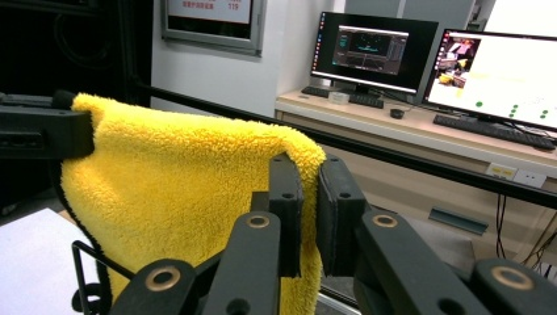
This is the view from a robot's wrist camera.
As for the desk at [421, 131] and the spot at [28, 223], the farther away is the desk at [421, 131].
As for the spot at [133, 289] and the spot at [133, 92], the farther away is the spot at [133, 92].
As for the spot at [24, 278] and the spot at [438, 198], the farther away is the spot at [438, 198].
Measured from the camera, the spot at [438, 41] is 1.40 metres away.
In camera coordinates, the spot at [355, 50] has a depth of 1.58 metres.
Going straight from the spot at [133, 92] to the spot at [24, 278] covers 1.17 metres.
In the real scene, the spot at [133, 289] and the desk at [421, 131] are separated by 1.28 metres, point to point.
